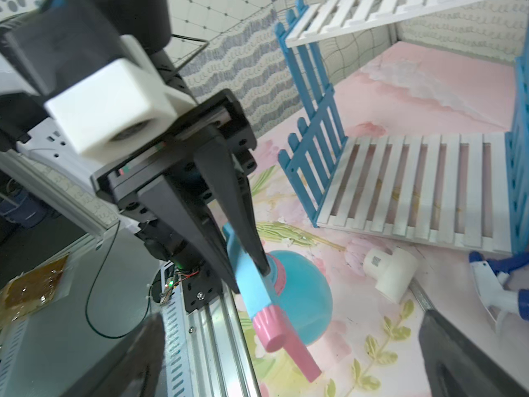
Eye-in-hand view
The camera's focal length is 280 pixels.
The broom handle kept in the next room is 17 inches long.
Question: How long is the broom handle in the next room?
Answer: 17 inches

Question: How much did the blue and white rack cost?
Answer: Can't tell from the photo.

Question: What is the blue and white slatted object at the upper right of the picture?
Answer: A small shelf rack

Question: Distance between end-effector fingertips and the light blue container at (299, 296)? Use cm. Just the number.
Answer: 9.8

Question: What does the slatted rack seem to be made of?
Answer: Painted wood or plastic

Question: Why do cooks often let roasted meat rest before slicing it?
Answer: Resting helps the meat hold on to its juices when it is cut.

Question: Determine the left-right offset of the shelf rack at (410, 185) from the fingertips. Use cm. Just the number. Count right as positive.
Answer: +20.1

